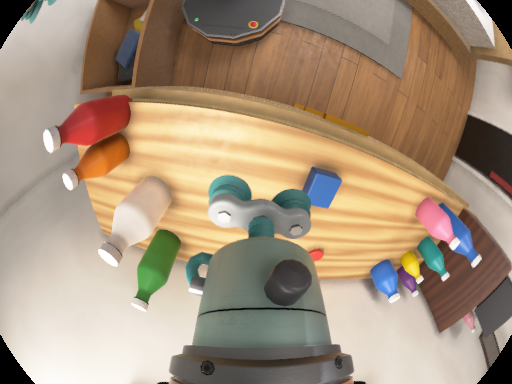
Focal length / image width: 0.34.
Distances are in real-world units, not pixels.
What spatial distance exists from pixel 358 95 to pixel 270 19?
79.2 cm

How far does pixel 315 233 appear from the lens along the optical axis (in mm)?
428

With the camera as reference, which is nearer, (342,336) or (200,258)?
(200,258)

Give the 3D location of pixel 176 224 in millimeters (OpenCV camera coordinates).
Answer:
(-206, 84, 421)

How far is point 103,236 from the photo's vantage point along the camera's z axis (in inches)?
18.06

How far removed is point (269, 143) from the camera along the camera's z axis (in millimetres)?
310

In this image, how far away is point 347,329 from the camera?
389 mm

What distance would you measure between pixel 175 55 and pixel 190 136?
42.57 inches

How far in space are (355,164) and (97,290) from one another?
0.75 meters

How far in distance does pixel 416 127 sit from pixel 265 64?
4.608 feet

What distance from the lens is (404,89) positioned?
891 mm

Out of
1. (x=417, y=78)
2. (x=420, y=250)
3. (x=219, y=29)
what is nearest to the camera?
(x=420, y=250)

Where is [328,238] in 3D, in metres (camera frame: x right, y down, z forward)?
(0.196, 0.126, 0.440)

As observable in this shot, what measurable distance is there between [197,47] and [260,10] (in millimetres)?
500

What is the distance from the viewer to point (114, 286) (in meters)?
0.34

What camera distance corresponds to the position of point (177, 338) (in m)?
0.30

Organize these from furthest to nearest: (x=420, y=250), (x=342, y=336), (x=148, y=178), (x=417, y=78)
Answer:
(x=417, y=78)
(x=420, y=250)
(x=342, y=336)
(x=148, y=178)

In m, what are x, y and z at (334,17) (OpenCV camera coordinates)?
(0.521, -1.158, 0.672)

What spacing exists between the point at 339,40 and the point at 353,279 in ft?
4.52

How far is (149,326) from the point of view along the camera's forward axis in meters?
0.30

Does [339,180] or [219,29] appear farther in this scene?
[219,29]

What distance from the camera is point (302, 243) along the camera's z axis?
44.8cm
